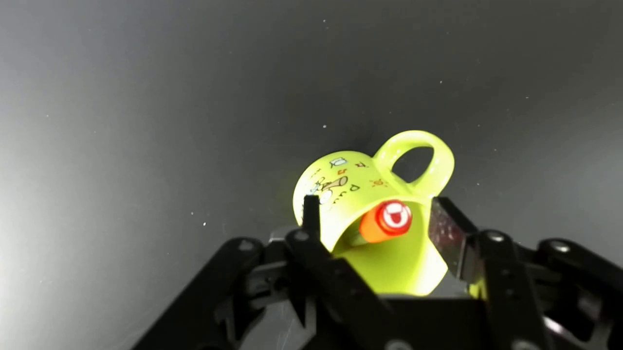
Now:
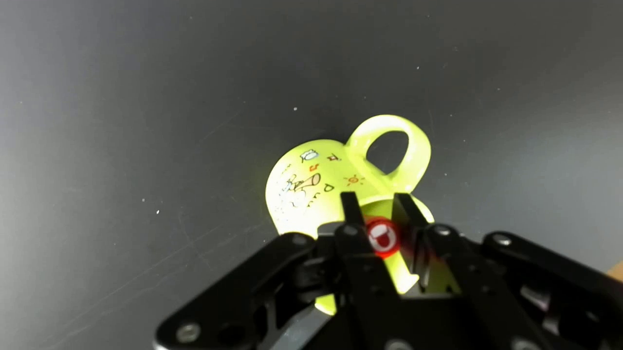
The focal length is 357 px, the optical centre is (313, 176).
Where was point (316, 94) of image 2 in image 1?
[343, 112]
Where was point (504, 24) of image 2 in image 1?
[526, 34]
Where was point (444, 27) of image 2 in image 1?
[463, 42]
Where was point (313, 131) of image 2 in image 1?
[342, 146]
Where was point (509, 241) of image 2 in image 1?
on the gripper
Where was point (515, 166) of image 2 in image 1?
[552, 174]
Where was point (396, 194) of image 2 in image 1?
moved
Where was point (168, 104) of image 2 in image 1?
[212, 127]
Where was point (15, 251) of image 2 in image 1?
[88, 258]
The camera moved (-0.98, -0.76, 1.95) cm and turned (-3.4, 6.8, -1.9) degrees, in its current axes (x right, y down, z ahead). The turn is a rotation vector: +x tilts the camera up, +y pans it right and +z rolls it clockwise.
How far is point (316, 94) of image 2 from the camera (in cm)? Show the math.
Same point in image 1: (343, 112)
Lens distortion: small
With the camera's turn undone = (343, 112) rotated by (3.4, -6.8, 1.9) degrees = (303, 90)
Parallax in x = 303 - 316 = -13 px
Pixels from centre = 303 - 313 = -10 px
Depth = (focal length · move right - pixels from centre · move ahead) / parallax = (357 · (-0.98) - (-10) · 1.95) / (-13) = (-349.86 - (-19.5)) / (-13) = -330.36 / (-13) = 25.4 cm
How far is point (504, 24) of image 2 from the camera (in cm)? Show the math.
Same point in image 1: (526, 34)
Lens distortion: small
With the camera's turn undone = (526, 34) rotated by (3.4, -6.8, 1.9) degrees = (481, 25)
Parallax in x = 481 - 504 = -23 px
Pixels from centre = 481 - 313 = 168 px
Depth = (focal length · move right - pixels from centre · move ahead) / parallax = (357 · (-0.98) - 168 · 1.95) / (-23) = (-349.86 - 327.6) / (-23) = -677.46 / (-23) = 29.5 cm
